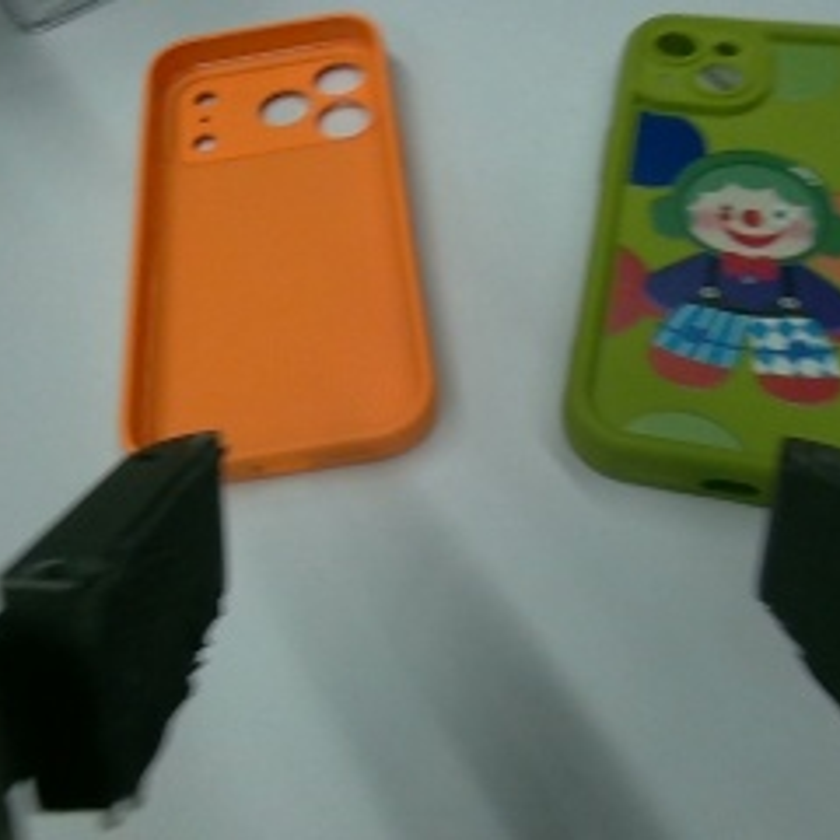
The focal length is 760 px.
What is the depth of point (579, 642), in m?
0.155
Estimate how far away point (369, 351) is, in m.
0.193
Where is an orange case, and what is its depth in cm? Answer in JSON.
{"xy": [278, 341], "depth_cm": 19.8}
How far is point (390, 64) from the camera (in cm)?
25.0
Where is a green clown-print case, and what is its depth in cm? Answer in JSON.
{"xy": [747, 351], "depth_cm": 17.2}
